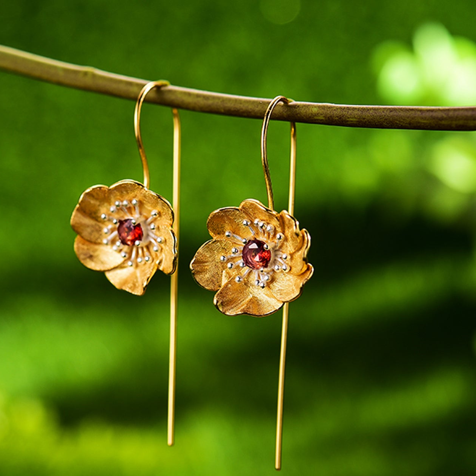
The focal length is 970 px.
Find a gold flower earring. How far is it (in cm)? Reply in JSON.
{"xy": [258, 257], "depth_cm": 11.4}
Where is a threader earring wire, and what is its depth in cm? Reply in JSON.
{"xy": [291, 212], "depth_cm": 11.5}
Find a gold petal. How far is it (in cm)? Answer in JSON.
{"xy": [245, 298], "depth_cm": 11.5}
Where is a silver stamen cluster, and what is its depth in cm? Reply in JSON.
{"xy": [269, 244], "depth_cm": 11.3}
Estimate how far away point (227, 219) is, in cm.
11.4
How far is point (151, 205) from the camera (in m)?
0.116
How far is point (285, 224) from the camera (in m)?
0.110
